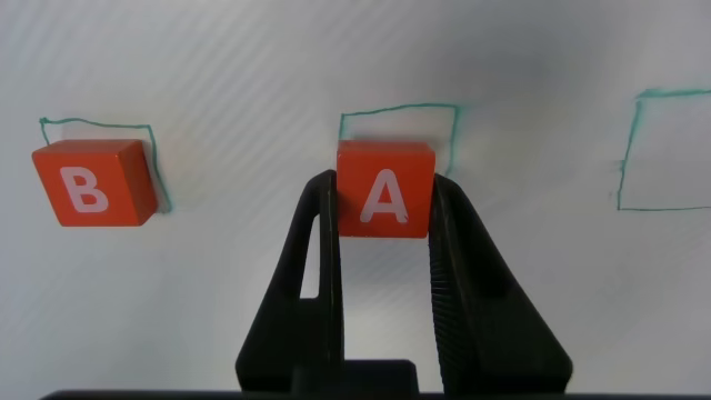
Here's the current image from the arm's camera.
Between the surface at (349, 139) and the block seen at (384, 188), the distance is 31 millimetres.
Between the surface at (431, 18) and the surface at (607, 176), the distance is 94 millimetres.
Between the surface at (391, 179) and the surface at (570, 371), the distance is 65 millimetres.
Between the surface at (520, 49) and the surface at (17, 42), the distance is 169 millimetres.
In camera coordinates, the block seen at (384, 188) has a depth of 112 millimetres.
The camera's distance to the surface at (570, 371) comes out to 63 millimetres.
